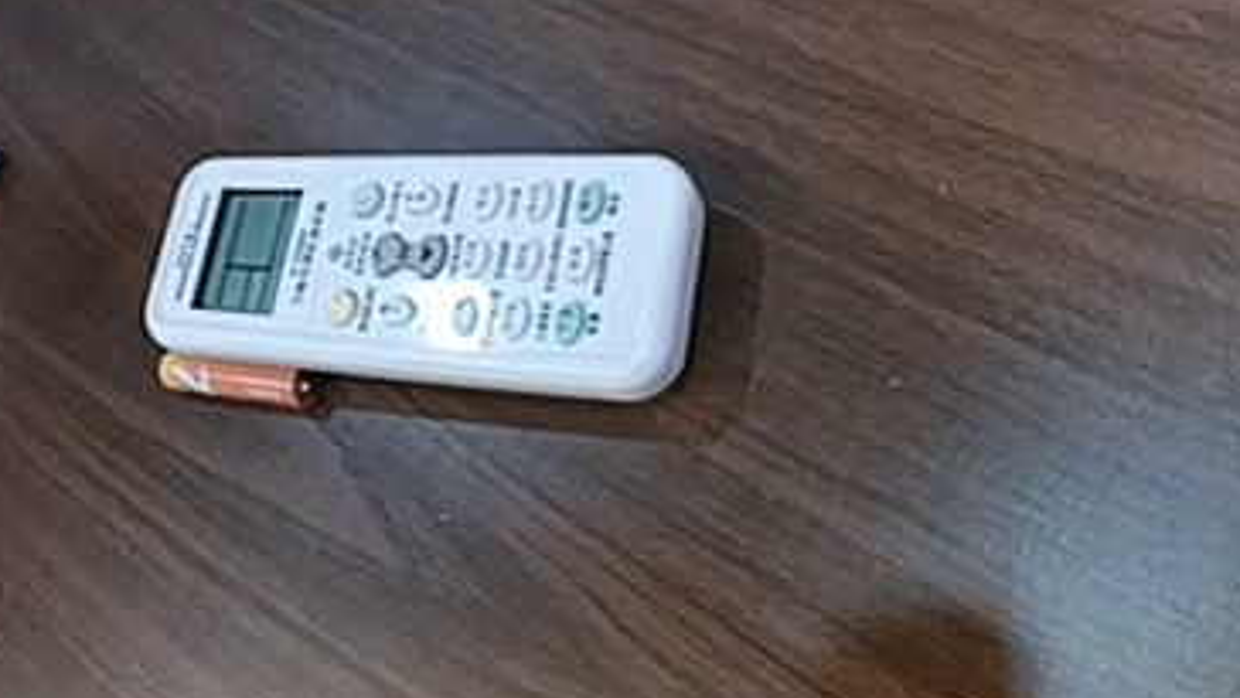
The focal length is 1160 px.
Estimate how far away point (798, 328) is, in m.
0.227
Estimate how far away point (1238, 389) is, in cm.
18.9
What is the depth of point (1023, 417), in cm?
20.3
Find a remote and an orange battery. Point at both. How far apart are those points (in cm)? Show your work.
Remote: at (454, 270), depth ~ 23.6 cm
Orange battery: at (243, 383), depth ~ 25.9 cm
Difference in the image plane ~ 5.9 cm
Depth difference = 25.9 - 23.6 = 2.3 cm
Straight-line distance = sqrt(difference in the image plane**2 + depth difference**2) = sqrt(5.9**2 + 2.3**2) = 6.3 cm
